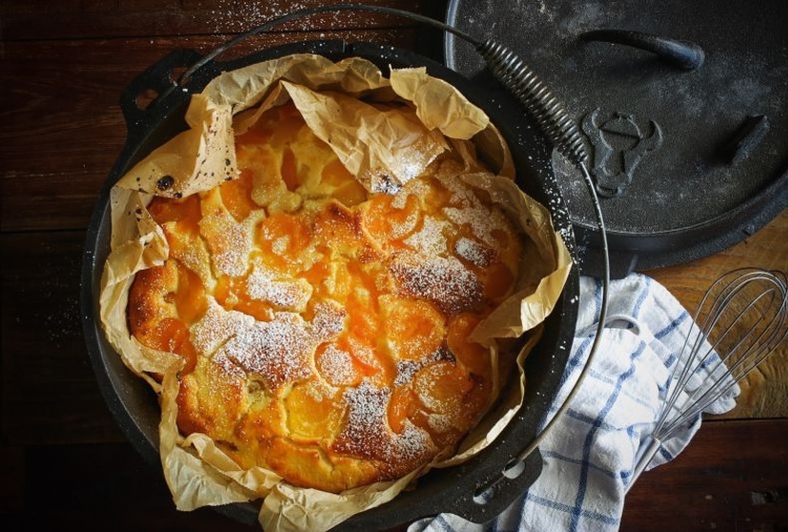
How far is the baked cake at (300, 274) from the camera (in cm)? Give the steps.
Endpoints: (129, 286), (512, 286)
Physical size ≈ 26.1 cm
Size in the image = 512 - 129 = 383 px
Focal length ≈ 1000 px
Depth = focal length · physical size / size in the image = 1000 · 26.1 / 383 = 68.1 cm
